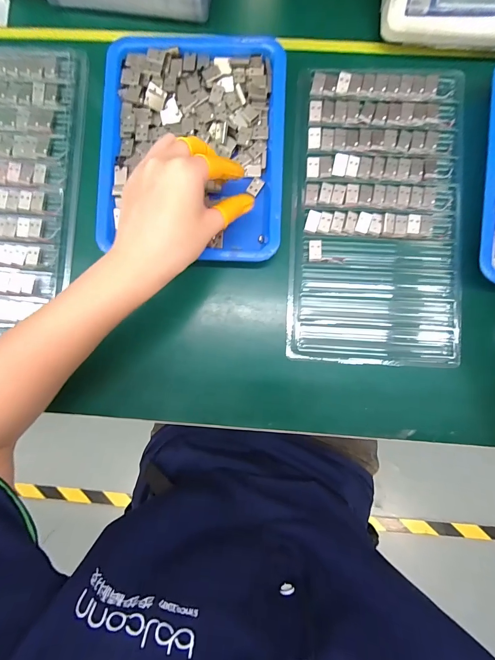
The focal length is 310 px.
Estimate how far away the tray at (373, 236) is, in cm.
31.0
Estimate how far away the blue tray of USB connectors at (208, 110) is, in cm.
30.7
